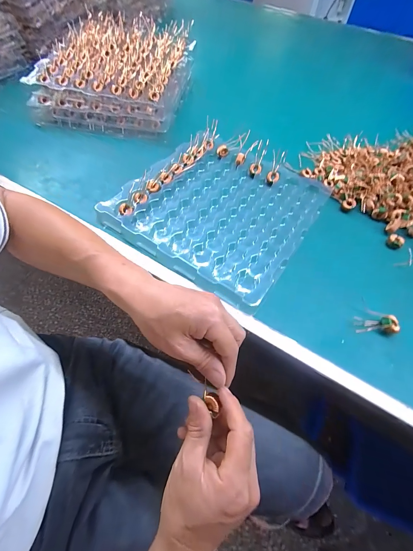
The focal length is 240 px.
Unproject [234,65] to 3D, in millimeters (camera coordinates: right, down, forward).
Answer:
(125, -942, 1092)

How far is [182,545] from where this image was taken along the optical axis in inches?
7.48

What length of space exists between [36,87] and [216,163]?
1.248 ft

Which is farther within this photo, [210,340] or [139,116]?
[139,116]

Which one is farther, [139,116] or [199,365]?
[139,116]

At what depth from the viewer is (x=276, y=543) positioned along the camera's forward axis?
70.3 centimetres

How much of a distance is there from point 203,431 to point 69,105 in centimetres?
61.5

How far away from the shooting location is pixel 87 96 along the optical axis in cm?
47.9

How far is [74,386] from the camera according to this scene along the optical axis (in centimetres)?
31.9

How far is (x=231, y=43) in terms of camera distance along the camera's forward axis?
1.03 m

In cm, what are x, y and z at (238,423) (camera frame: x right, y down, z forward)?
(2.8, 12.8, 21.2)

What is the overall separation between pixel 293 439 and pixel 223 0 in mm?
1424

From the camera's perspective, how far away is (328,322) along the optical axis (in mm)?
317

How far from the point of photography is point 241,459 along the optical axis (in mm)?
196

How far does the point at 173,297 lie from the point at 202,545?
0.649 ft

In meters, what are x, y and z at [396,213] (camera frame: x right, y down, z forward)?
(0.307, -0.100, 0.394)

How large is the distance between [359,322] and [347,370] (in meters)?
0.06

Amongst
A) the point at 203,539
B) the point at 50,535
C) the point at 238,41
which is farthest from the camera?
the point at 238,41

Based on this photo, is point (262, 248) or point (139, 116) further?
point (139, 116)

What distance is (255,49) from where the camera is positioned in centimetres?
99.2

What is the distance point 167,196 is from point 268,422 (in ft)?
1.24

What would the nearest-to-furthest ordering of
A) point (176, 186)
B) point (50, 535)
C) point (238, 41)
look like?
point (50, 535) < point (176, 186) < point (238, 41)

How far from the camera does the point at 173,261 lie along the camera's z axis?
0.34 metres
